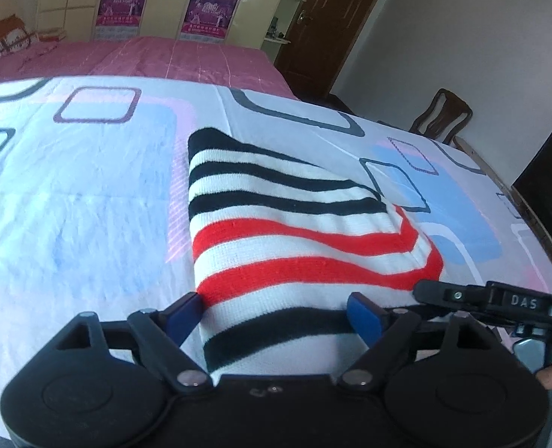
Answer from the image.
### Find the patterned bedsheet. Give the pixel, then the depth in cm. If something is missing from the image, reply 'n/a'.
76,208, 18 cm

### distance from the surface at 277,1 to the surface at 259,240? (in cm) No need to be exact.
Between the surface at 277,1 and the surface at 259,240, the distance is 259 cm.

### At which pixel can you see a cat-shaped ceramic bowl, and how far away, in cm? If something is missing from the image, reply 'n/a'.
n/a

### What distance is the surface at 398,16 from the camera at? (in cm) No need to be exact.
In this image, the depth of the surface at 398,16 is roughly 223 cm.

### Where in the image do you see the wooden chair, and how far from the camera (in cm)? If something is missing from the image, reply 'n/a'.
442,115, 192 cm

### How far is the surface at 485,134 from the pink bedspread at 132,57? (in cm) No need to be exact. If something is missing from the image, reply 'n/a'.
Between the surface at 485,134 and the pink bedspread at 132,57, the distance is 235 cm.

